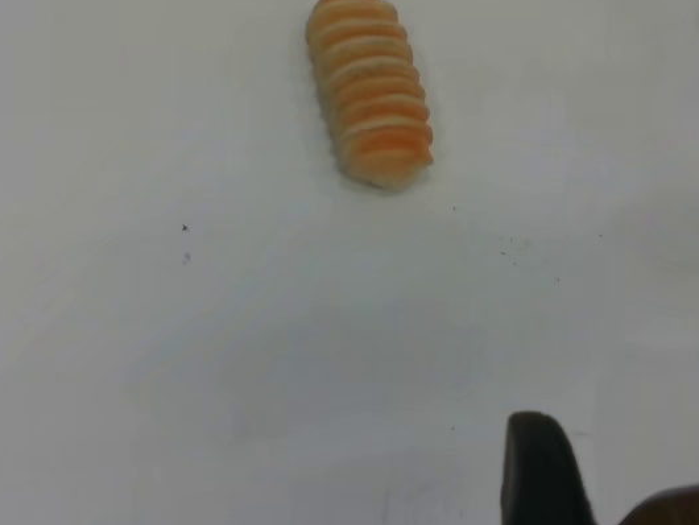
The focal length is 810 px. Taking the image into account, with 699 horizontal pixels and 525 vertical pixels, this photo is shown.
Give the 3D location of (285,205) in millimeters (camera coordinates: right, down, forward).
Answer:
(-38, -34, 485)

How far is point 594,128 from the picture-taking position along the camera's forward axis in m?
0.505

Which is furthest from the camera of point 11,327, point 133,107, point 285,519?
point 133,107

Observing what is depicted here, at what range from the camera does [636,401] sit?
40.6 cm

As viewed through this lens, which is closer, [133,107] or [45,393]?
[45,393]

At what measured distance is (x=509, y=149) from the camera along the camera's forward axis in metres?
0.500

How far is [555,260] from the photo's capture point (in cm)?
45.4

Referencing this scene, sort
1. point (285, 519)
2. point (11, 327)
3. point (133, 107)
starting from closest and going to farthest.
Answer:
point (285, 519)
point (11, 327)
point (133, 107)

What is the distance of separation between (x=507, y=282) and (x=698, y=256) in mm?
109

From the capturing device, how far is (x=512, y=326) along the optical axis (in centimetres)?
43.3

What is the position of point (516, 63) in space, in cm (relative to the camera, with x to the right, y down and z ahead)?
(11.1, -13.2, 53.9)

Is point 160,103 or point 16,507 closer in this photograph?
point 16,507

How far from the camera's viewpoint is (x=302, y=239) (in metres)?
0.471

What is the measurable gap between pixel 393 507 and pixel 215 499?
0.086 metres

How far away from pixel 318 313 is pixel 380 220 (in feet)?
0.232

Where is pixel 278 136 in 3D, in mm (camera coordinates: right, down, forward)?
(-44, -79, 513)

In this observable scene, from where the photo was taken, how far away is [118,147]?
1.689 ft

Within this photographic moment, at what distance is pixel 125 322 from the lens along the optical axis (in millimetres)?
449

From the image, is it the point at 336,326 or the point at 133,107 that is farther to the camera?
the point at 133,107

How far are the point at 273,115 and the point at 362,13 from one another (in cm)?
8.6

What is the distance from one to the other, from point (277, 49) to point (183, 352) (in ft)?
0.747

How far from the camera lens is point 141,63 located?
0.549 meters

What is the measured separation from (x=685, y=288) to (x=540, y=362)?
9.5 centimetres
